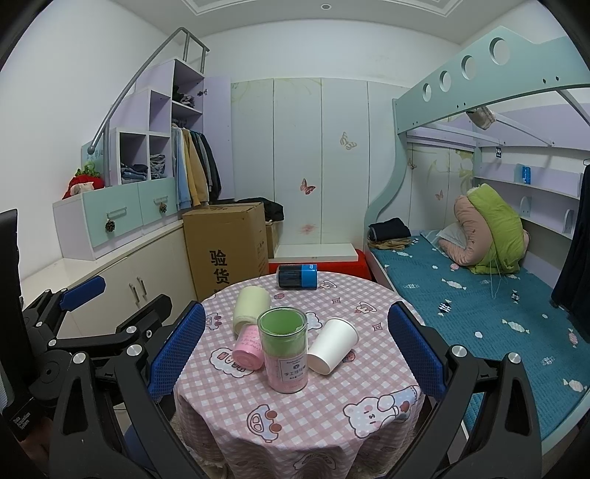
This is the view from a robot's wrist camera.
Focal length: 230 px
range to pixel (400, 239) (m):
1.63
camera depth of pixel (313, 150) (m):
1.76
the dark blue can at (297, 276) ↔ the pink roll at (248, 346) distance (m):
0.29
distance the white paper cup at (333, 345) to the round table at (317, 405) (m):
0.11
the cardboard box at (227, 247) camera range (m):
1.27
range to the white paper cup at (333, 345) (m):
0.34
